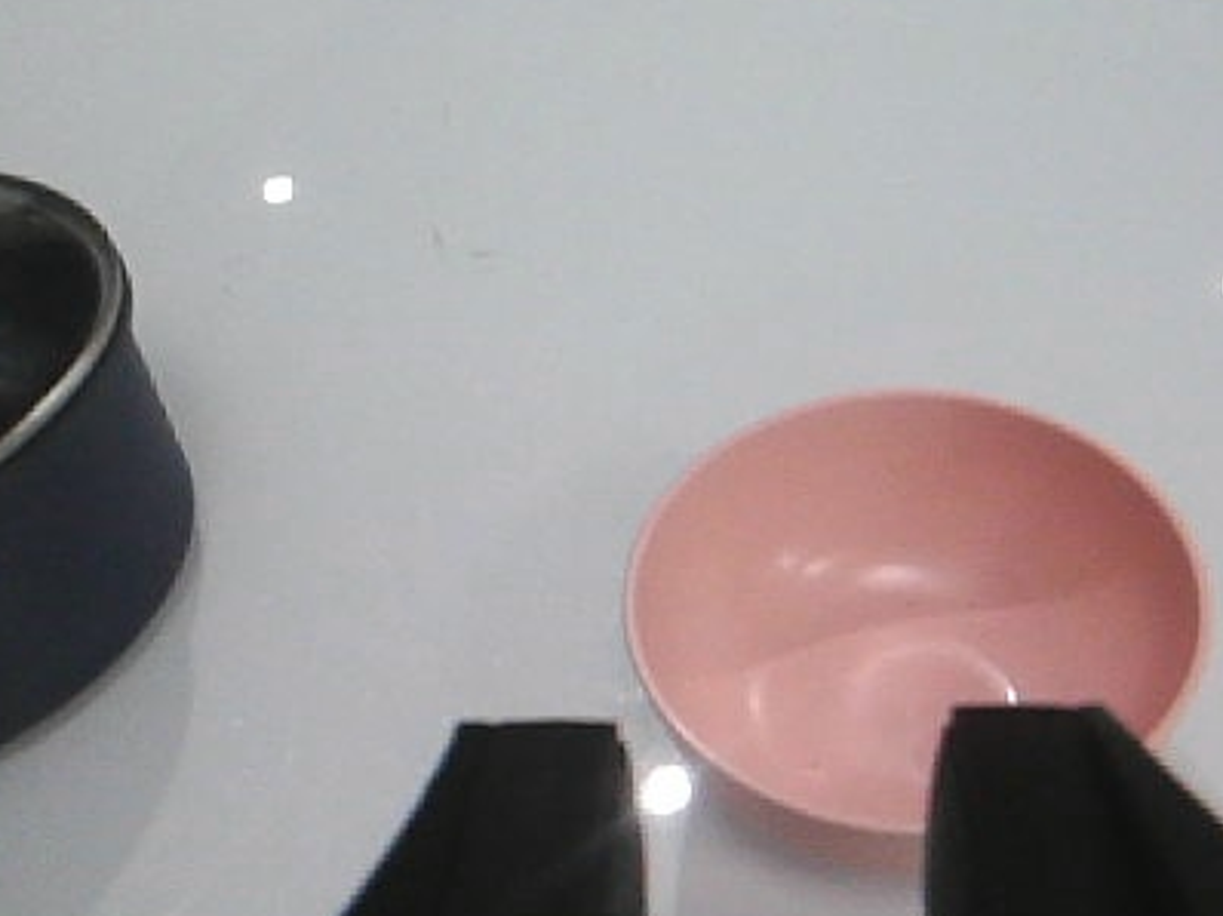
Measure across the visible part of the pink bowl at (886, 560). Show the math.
Actual size ~ 13.2 cm
Edges: (656, 703), (1156, 496)
Size in pixels = sqrt((1156 - 656)**2 + (703 - 496)**2) = 541 px
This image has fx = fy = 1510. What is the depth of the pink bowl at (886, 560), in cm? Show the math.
Distance = focal length * actual size / size in pixels = 1510 * 13.2 / 541 = 36.8 cm
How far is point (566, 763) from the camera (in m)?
0.109
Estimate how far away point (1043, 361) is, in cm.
49.7
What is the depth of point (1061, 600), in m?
0.395
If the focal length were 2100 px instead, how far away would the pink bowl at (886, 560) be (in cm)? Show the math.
Distance = focal length * actual size / size in pixels = 2100 * 13.2 / 541 = 51.2 cm
